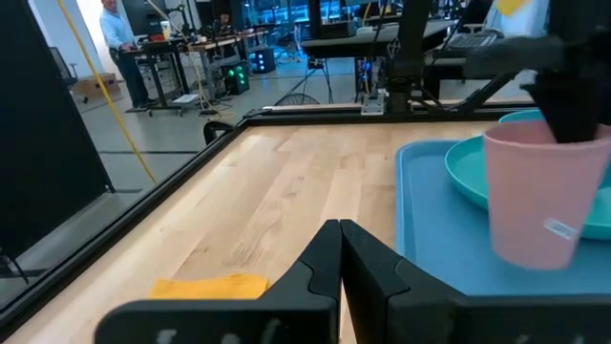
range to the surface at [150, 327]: 1.4 in
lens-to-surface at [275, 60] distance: 207.3 in
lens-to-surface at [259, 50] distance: 201.6 in
